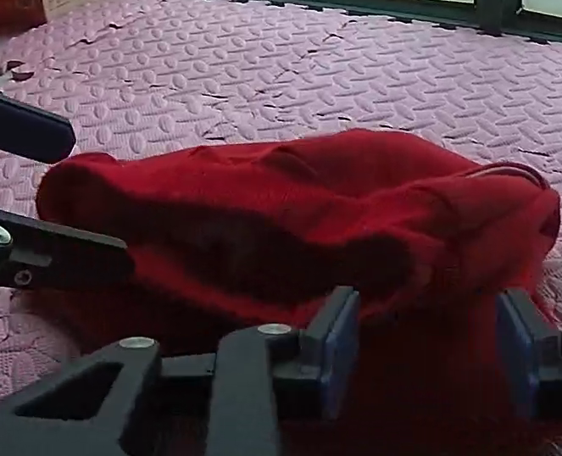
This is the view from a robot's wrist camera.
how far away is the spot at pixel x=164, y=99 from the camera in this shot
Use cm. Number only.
56.8
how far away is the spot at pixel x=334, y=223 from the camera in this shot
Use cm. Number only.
24.1
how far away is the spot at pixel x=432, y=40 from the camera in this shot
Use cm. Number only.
65.9
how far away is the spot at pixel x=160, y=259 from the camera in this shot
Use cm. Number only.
25.2
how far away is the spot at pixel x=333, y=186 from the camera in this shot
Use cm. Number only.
26.1
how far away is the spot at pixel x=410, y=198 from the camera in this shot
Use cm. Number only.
23.9
